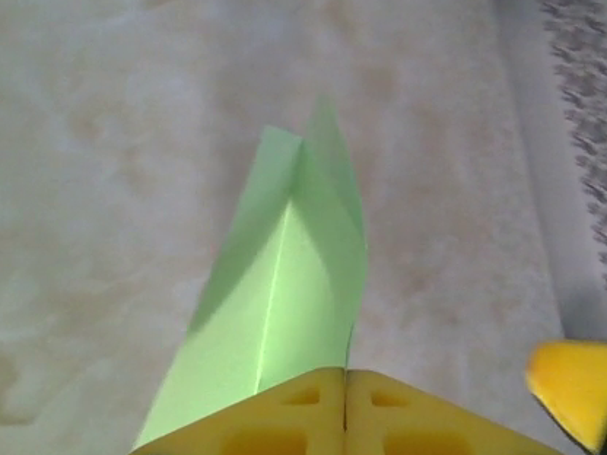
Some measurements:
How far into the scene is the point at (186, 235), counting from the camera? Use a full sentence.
The image puts the point at (186, 235) at a depth of 268 mm.
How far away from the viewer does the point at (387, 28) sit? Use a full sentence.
The estimated depth of the point at (387, 28) from the camera is 454 mm.
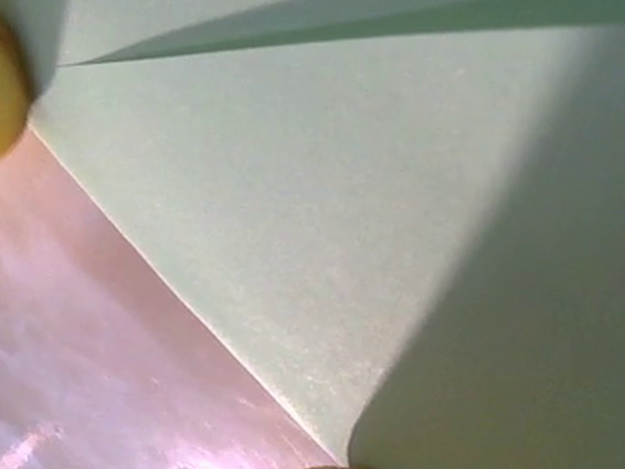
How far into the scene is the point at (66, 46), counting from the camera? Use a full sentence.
The image puts the point at (66, 46) at a depth of 93 mm.
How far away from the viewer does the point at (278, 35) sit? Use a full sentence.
The estimated depth of the point at (278, 35) from the camera is 73 mm.
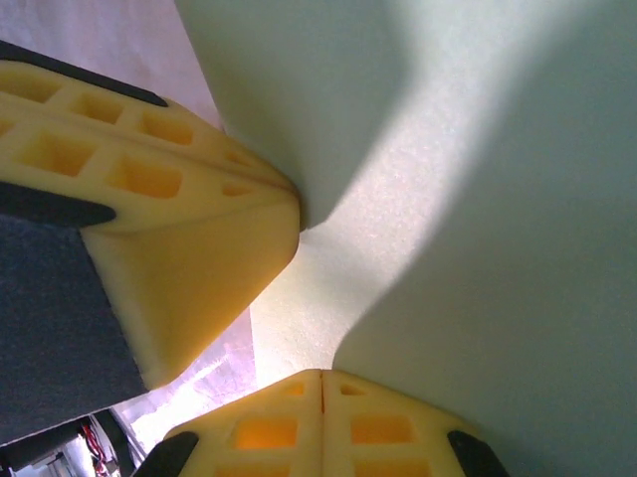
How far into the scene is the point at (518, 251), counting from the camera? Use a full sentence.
The image puts the point at (518, 251) at a depth of 53 mm.
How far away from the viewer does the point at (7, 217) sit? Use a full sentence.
The estimated depth of the point at (7, 217) from the camera is 43 mm.
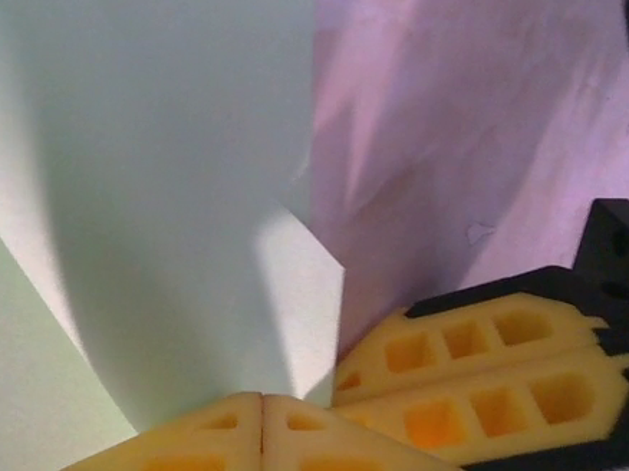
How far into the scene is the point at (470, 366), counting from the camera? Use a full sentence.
The image puts the point at (470, 366) at a depth of 119 mm.
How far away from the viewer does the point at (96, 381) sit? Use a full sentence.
The estimated depth of the point at (96, 381) from the camera is 85 mm.
